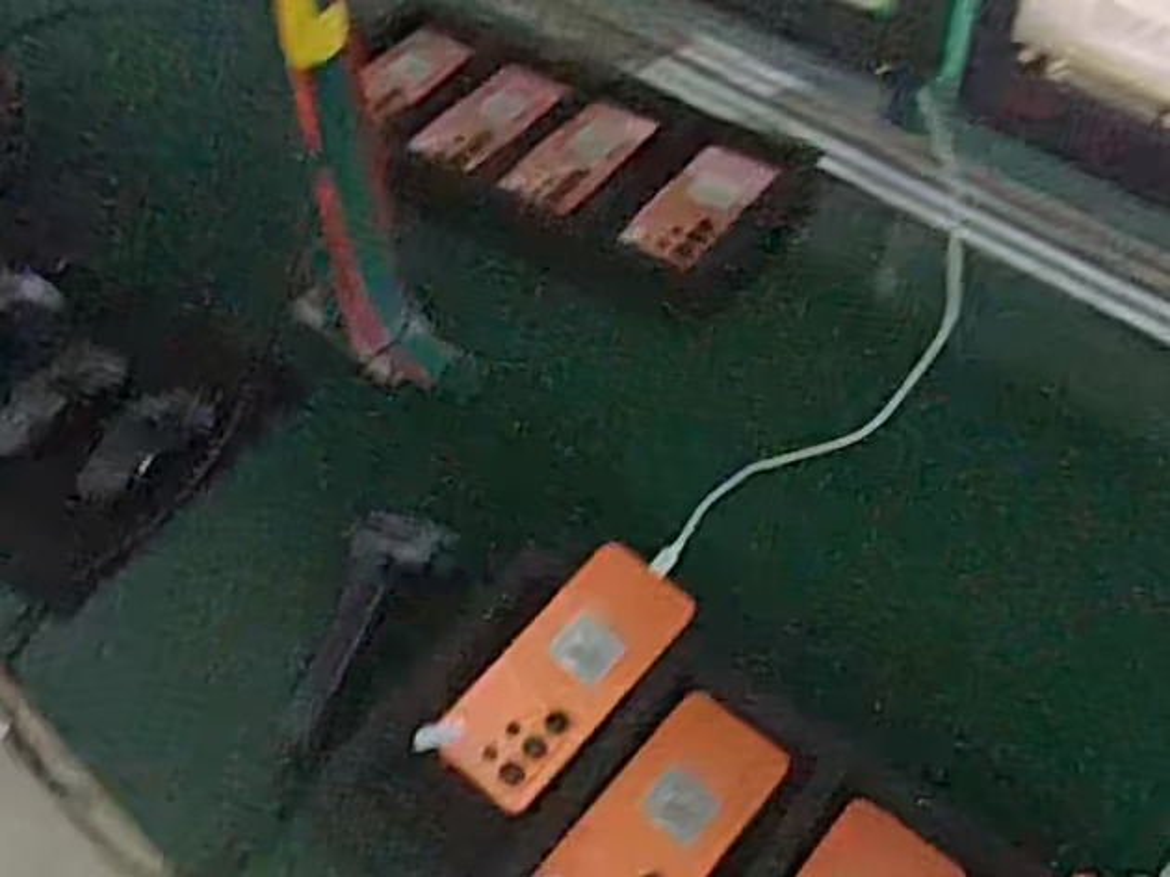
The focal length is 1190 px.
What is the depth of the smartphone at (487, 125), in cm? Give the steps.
Edge pixels: (432, 161), (546, 75)
Actual span across the view ~ 13.9 cm
Span in the image = sqrt((546 - 432)**2 + (161 - 75)**2) = 143 px
Distance from the camera = focal length * actual span / span in the image = 1190 * 13.9 / 143 = 115.7 cm
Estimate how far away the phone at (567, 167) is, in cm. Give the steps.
Edge pixels: (527, 205), (626, 109)
Actual span across the view ~ 13.0 cm
Span in the image = sqrt((626 - 527)**2 + (205 - 109)**2) = 138 px
Distance from the camera = focal length * actual span / span in the image = 1190 * 13.0 / 138 = 112.1 cm
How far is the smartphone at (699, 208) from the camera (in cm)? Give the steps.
Edge pixels: (747, 155), (649, 257)
Actual span across the view ~ 12.7 cm
Span in the image = sqrt((747 - 649)**2 + (257 - 155)**2) = 141 px
Distance from the camera = focal length * actual span / span in the image = 1190 * 12.7 / 141 = 107.2 cm
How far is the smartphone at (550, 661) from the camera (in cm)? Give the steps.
Edge pixels: (655, 572), (470, 783)
Actual span across the view ~ 17.7 cm
Span in the image = sqrt((655 - 470)**2 + (783 - 572)**2) = 281 px
Distance from the camera = focal length * actual span / span in the image = 1190 * 17.7 / 281 = 75.0 cm
